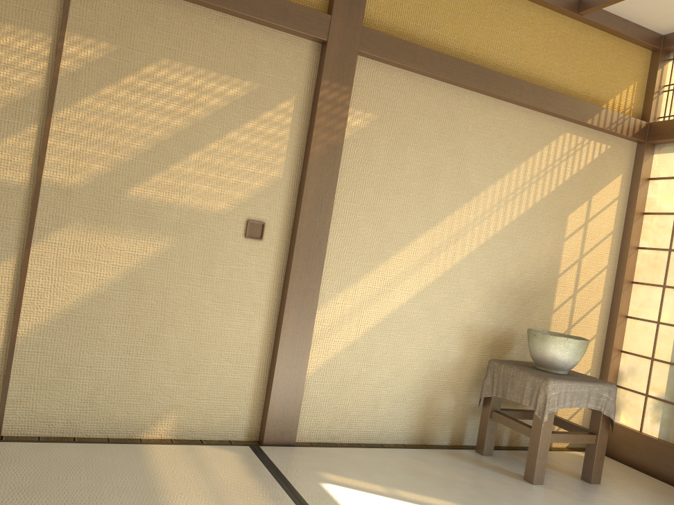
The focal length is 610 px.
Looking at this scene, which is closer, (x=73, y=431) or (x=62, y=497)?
(x=62, y=497)

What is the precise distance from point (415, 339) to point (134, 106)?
2.08 m

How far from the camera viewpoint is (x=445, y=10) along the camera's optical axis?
372 centimetres

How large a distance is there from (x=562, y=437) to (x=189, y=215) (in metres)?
2.40

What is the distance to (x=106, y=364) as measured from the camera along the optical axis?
3048 millimetres

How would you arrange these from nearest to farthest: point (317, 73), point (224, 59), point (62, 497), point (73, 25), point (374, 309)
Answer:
1. point (62, 497)
2. point (73, 25)
3. point (224, 59)
4. point (317, 73)
5. point (374, 309)

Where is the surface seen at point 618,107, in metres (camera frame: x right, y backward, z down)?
(1.98, -4.35, -1.03)

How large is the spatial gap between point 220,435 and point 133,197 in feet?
4.42

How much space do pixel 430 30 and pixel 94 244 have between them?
7.45ft

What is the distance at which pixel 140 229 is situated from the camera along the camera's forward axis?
10.1ft

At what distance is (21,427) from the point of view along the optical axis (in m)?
2.91

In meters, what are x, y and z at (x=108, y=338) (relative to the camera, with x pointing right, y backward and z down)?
(-1.13, -3.04, 0.43)

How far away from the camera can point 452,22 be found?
12.3 feet

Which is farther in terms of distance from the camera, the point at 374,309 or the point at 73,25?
the point at 374,309

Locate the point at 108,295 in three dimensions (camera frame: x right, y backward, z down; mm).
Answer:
(-1129, -3032, 212)

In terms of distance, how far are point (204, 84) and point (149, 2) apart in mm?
461

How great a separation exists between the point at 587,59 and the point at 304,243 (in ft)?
7.96

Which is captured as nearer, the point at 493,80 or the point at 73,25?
the point at 73,25

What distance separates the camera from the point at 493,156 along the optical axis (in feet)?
12.9

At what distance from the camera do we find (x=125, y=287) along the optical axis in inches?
121

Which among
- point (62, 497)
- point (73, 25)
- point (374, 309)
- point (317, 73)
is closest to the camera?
point (62, 497)

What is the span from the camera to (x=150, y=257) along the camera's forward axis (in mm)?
3103

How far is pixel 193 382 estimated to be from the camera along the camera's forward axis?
323cm
